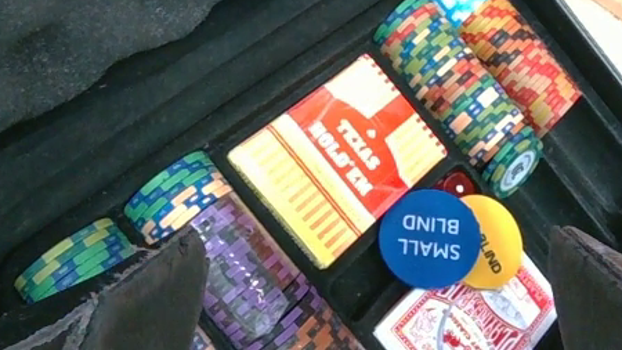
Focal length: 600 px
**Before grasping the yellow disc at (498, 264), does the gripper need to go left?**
No.

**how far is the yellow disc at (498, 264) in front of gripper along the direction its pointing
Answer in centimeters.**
About 7.2 cm.

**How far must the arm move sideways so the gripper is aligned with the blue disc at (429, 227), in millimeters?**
25 mm to the right, more or less.

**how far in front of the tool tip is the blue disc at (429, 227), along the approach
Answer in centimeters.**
Estimated 8.0 cm.

